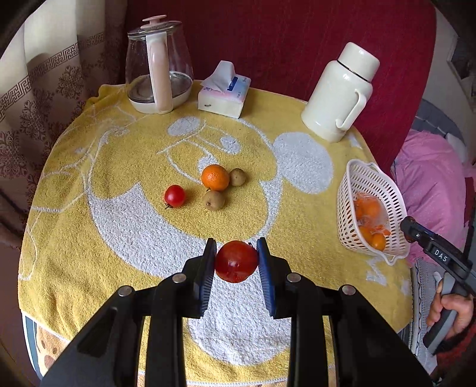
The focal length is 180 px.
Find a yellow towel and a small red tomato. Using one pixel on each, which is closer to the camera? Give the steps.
Yellow towel: at (101, 229), depth ≈ 20.2 cm
Small red tomato: at (237, 260), depth ≈ 10.5 cm
Comparison: 10.5 < 20.2
Answer: small red tomato
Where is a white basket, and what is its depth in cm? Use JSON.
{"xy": [361, 178], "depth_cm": 28.3}
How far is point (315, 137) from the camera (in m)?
0.380
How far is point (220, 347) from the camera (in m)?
0.158
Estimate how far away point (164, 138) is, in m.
0.290
